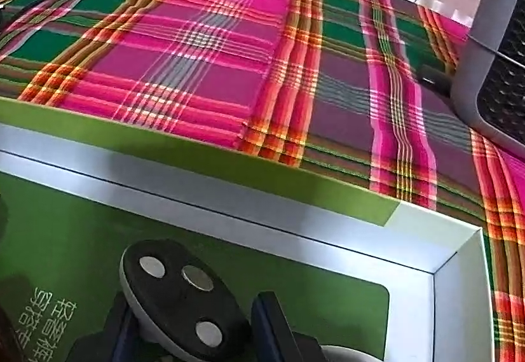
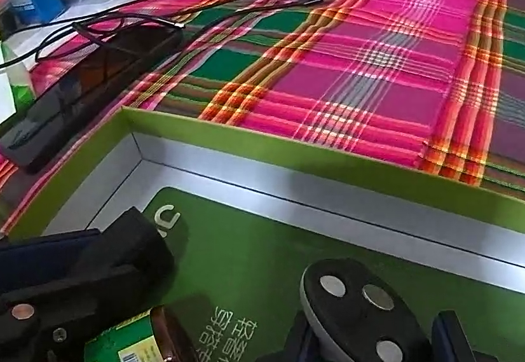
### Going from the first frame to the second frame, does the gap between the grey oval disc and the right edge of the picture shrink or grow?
Shrink.

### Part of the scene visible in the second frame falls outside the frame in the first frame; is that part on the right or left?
Left.

